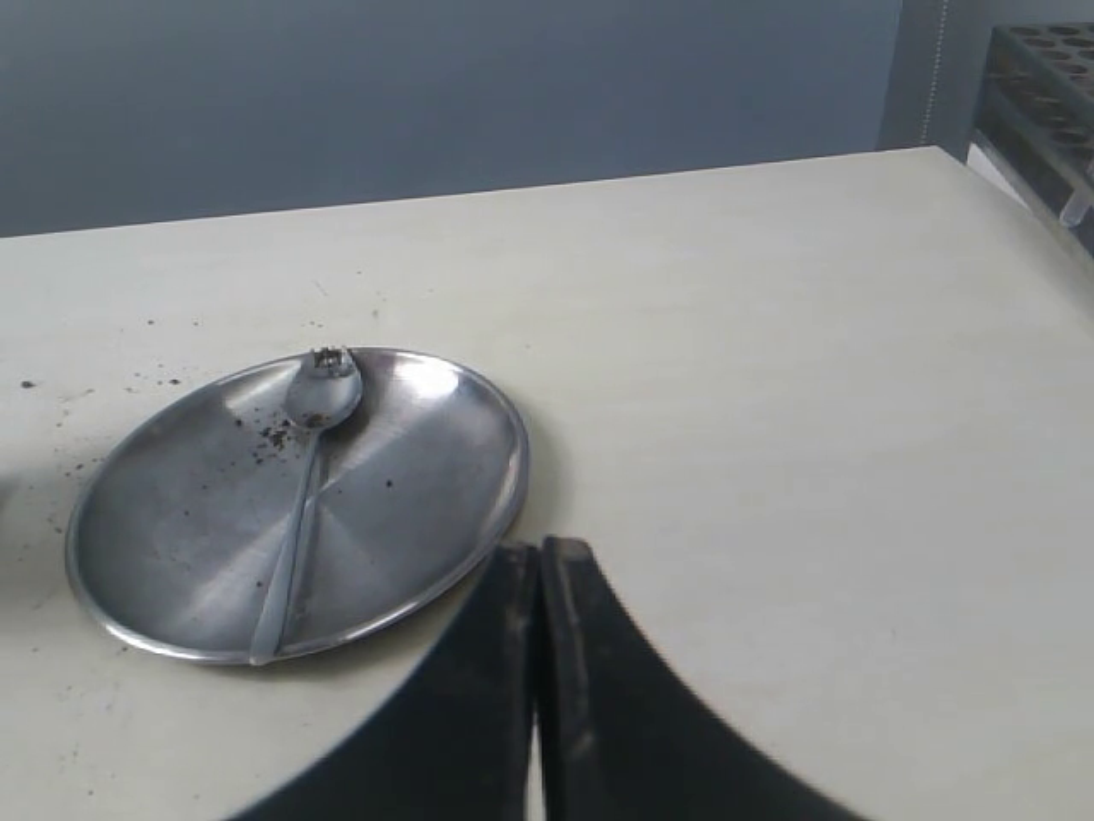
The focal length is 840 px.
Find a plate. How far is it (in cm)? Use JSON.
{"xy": [429, 464], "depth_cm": 40.9}
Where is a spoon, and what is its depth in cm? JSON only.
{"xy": [299, 515], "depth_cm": 38.7}
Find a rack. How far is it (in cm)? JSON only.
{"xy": [1043, 88], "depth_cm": 54.6}
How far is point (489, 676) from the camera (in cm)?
8.1
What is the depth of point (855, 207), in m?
0.608
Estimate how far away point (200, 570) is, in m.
0.365
